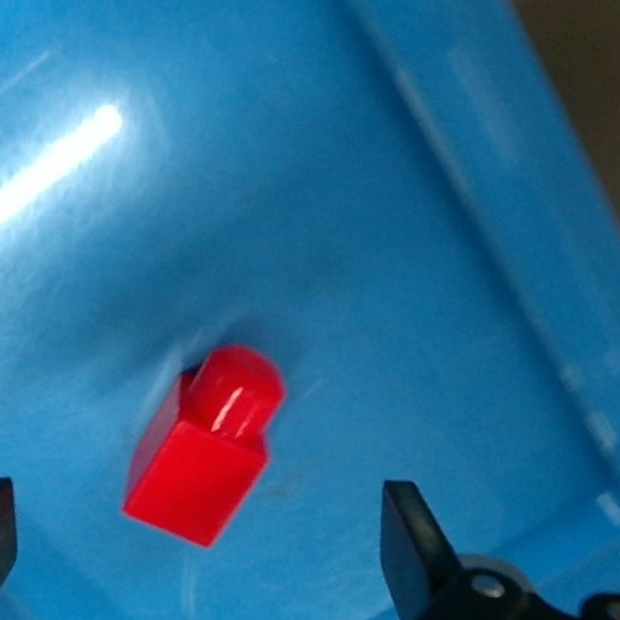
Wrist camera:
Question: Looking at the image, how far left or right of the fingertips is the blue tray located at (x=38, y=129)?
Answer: 0.047 m left

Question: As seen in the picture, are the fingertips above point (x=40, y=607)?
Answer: yes

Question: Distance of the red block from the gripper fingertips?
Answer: 0.022 m

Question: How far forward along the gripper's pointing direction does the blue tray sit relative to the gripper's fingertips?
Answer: 0.026 m

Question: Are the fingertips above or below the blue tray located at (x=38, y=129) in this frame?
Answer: below

